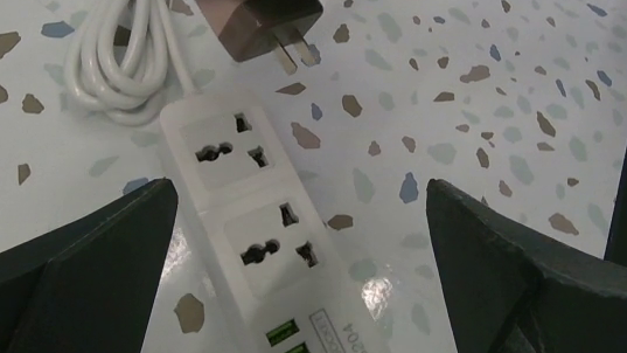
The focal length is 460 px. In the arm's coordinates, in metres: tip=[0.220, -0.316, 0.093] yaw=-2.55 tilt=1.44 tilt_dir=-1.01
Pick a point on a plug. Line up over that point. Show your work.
Plug: pixel (253, 22)
Where the gripper would land: (271, 243)
Gap right in the picture ≈ -0.022 m
Gap up in the picture ≈ 0.059 m
Picture right, in the arm's axes = (cos(yaw), sin(yaw)) = (cos(-2.55), sin(-2.55)) = (-0.830, -0.558)
Picture up, in the arm's axes = (-sin(yaw), cos(yaw)) = (0.558, -0.830)
Move = gap right * picture right + gap up * picture up = -0.022 * (-0.830, -0.558) + 0.059 * (0.558, -0.830) = (0.051, -0.037) m
Target = tip + move = (0.220, -0.316) + (0.051, -0.037) = (0.271, -0.353) m
Distance to move = sqrt(0.051^2 + (-0.037)^2) = 0.063 m
Already lined up (within 0.02 m)? 0.063 >= 0.02, so no
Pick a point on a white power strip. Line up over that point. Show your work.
White power strip: pixel (306, 332)
Where the gripper would land: (271, 243)
Gap right in the picture ≈ 0.016 m
Gap up in the picture ≈ -0.034 m
Picture right, in the arm's axes = (cos(yaw), sin(yaw)) = (cos(-2.55), sin(-2.55)) = (-0.830, -0.558)
Picture up, in the arm's axes = (-sin(yaw), cos(yaw)) = (0.558, -0.830)
Move = gap right * picture right + gap up * picture up = 0.016 * (-0.830, -0.558) + (-0.034) * (0.558, -0.830) = (-0.032, 0.019) m
Target = tip + move = (0.220, -0.316) + (-0.032, 0.019) = (0.188, -0.297) m
Distance to move = sqrt((-0.032)^2 + 0.019^2) = 0.037 m
Already lined up (within 0.02 m)? 0.037 >= 0.02, so no
